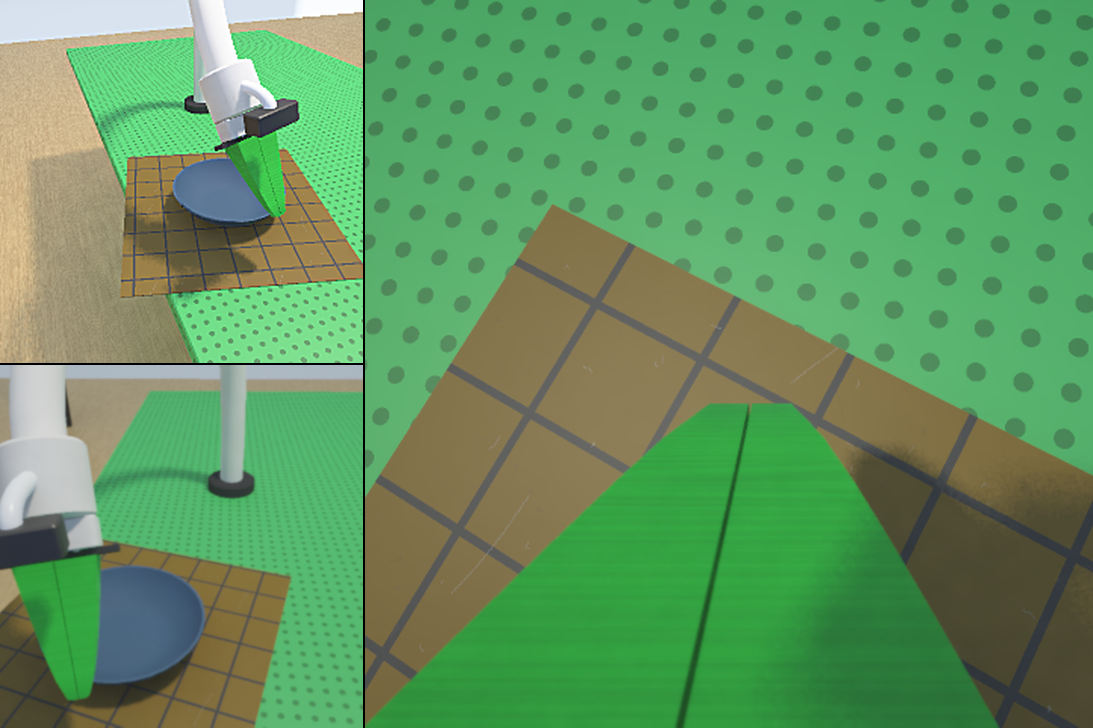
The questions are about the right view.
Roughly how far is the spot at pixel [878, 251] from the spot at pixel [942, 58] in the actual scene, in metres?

0.084 metres.

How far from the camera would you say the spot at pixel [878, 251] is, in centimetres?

21.5 centimetres.

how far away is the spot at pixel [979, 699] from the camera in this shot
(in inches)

1.9 inches.

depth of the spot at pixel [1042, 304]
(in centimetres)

19.9 centimetres.

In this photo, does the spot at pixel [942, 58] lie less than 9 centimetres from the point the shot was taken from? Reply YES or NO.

NO.

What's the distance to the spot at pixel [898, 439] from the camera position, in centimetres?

19.8 centimetres.

